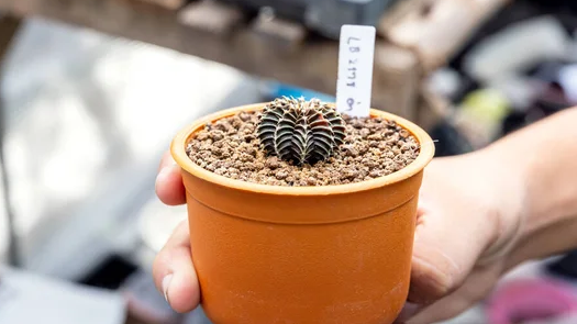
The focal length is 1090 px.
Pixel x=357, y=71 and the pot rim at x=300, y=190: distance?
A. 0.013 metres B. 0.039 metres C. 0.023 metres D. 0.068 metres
D.
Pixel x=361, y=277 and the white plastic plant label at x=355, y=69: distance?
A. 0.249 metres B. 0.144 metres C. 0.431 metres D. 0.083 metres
D.
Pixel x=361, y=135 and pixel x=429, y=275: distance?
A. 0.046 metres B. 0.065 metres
B.
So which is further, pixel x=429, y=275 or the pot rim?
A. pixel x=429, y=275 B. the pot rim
A.
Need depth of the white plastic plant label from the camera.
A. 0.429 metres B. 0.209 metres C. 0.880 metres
A.
